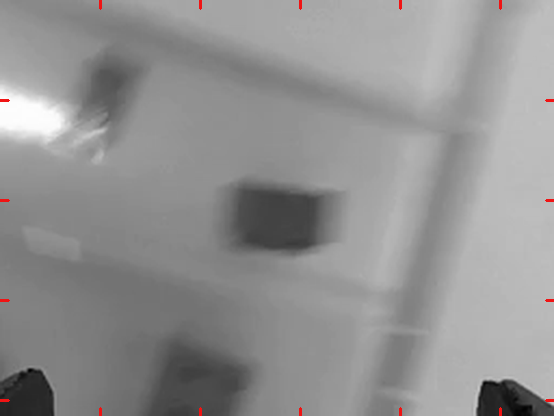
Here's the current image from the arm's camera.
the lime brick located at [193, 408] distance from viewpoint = 302 millimetres.
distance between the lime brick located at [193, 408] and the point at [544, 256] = 173 millimetres.
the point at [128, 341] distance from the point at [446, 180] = 145 millimetres.
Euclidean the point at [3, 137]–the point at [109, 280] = 62 millimetres.
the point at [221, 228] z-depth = 323 millimetres.
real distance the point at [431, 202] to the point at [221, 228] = 90 millimetres.
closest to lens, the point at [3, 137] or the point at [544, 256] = The point at [3, 137].
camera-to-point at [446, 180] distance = 354 millimetres.
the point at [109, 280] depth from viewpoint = 310 millimetres.
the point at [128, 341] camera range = 314 millimetres.
